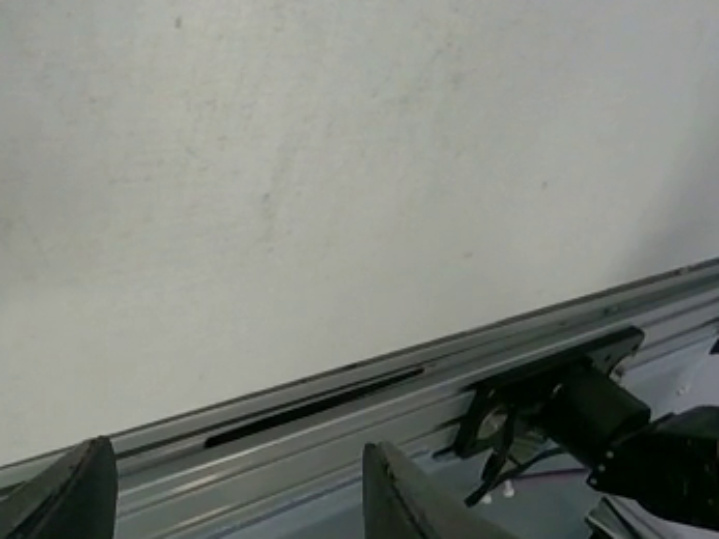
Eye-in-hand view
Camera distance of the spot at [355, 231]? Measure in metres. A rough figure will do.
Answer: 0.37m
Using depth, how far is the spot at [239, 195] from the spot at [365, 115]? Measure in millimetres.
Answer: 64mm
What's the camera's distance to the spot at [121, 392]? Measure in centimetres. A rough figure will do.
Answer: 33cm
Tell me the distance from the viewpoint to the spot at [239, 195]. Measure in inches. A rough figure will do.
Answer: 12in
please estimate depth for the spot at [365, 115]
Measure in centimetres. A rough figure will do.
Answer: 34cm
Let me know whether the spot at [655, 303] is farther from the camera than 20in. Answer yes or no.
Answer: yes
